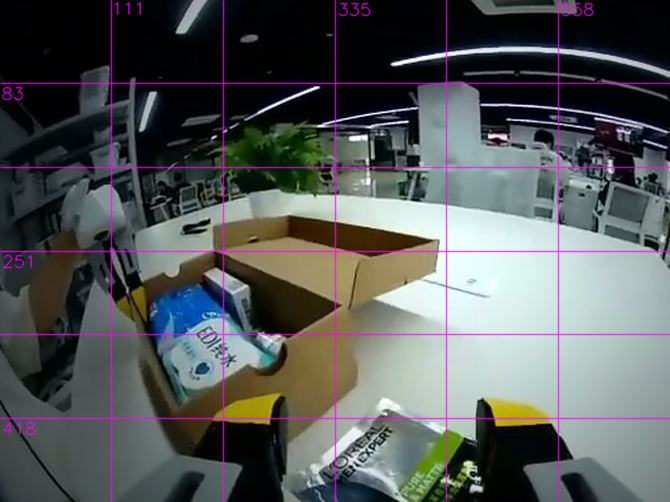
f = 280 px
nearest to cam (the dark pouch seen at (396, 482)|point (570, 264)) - the dark pouch seen at (396, 482)
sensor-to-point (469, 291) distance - 0.390 metres
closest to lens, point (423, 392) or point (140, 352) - point (423, 392)
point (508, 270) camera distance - 0.438 metres
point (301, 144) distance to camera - 0.828 metres
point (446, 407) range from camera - 0.204 metres
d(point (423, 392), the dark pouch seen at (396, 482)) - 0.101 metres
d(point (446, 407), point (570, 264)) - 0.458 metres
